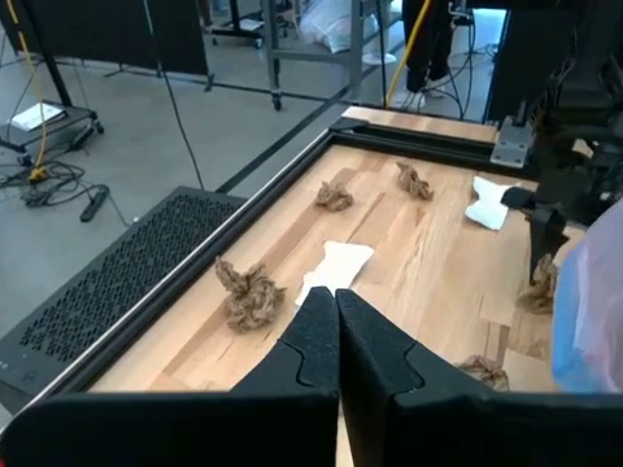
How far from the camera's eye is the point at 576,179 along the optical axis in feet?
1.355

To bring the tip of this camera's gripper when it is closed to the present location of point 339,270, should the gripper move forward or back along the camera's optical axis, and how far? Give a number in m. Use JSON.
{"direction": "forward", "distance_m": 0.428}

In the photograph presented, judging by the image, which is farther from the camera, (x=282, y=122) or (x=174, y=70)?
(x=174, y=70)

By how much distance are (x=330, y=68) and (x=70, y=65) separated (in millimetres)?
2650

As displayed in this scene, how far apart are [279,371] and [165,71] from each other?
3.969 meters

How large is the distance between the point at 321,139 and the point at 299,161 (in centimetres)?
9.0

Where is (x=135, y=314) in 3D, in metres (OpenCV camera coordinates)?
(-0.204, 0.094, 0.478)

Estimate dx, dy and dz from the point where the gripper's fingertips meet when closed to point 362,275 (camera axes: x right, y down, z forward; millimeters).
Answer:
(58, 33, 428)

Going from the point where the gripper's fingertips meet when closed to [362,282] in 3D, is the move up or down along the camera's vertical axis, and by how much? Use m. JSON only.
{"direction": "down", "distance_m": 0.041}

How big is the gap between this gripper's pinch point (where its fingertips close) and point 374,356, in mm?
41

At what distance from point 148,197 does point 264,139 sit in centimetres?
85.4

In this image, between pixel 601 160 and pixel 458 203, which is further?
pixel 458 203

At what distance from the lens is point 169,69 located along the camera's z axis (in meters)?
3.637

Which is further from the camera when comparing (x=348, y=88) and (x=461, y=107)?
(x=348, y=88)

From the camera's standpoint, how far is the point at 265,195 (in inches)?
26.51

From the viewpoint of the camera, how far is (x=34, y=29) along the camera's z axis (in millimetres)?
2458

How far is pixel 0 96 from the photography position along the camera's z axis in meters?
3.185

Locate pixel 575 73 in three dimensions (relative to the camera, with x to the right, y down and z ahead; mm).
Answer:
(354, -215, 571)

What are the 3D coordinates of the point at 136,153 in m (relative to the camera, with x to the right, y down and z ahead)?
(-1.131, -0.516, 2.688)

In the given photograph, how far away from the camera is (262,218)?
0.643 meters

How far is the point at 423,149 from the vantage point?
758mm

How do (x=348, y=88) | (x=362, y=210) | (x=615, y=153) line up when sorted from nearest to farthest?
1. (x=615, y=153)
2. (x=362, y=210)
3. (x=348, y=88)

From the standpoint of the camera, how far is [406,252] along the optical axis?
568mm

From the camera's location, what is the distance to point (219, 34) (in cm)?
437.4

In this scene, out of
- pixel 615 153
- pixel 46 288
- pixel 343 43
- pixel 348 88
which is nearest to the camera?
pixel 615 153

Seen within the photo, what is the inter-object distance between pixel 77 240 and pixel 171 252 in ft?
4.423

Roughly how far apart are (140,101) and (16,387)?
3194mm
